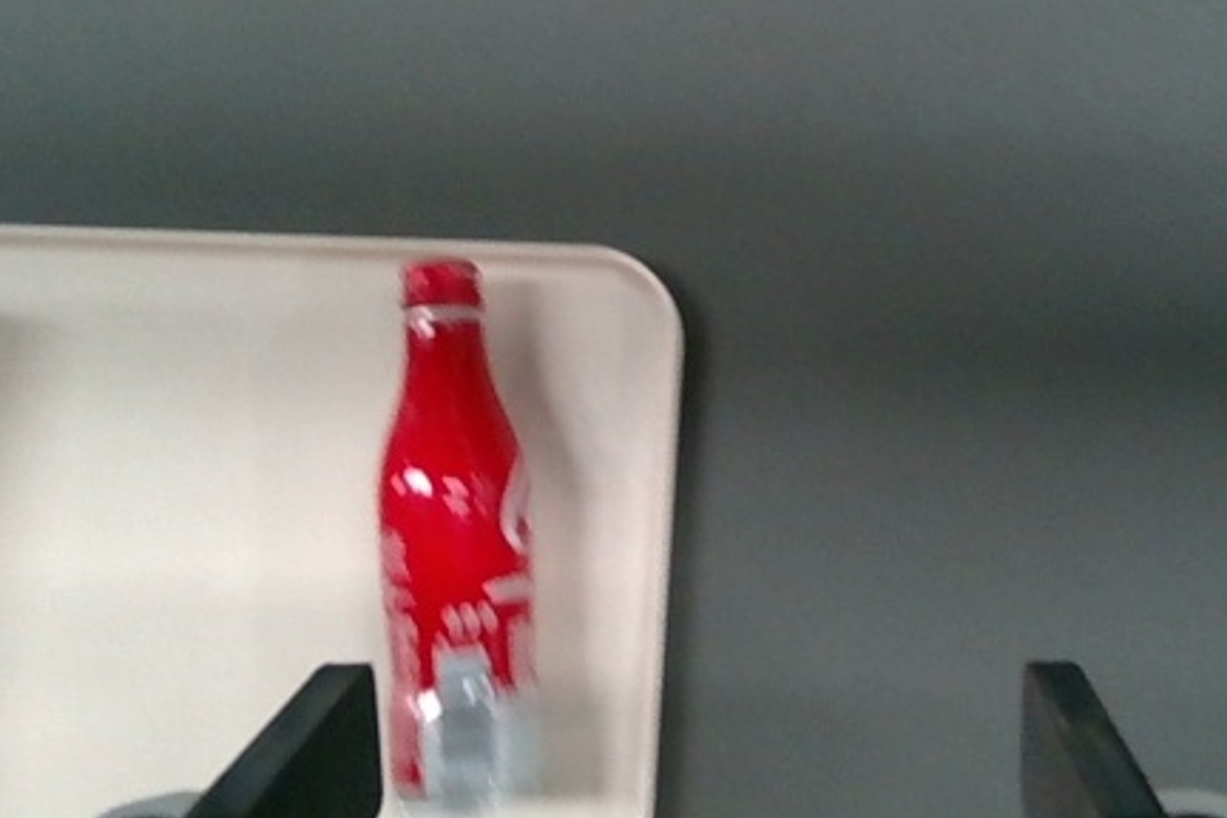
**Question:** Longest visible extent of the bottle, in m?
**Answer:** 0.19

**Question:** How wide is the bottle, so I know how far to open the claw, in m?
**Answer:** 0.05

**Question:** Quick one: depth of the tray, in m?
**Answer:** 0.43

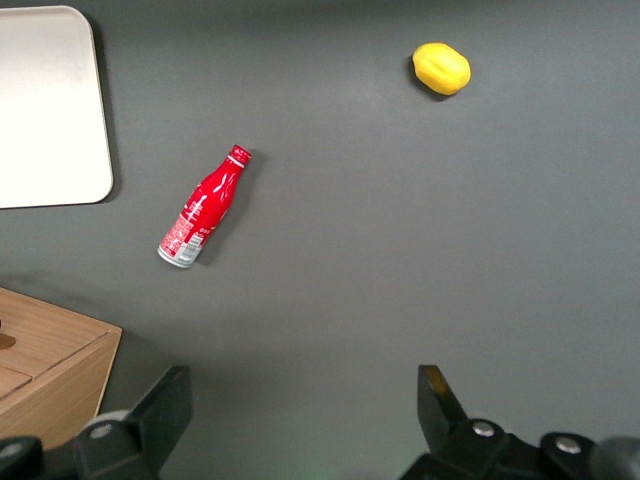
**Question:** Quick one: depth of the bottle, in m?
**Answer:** 0.52

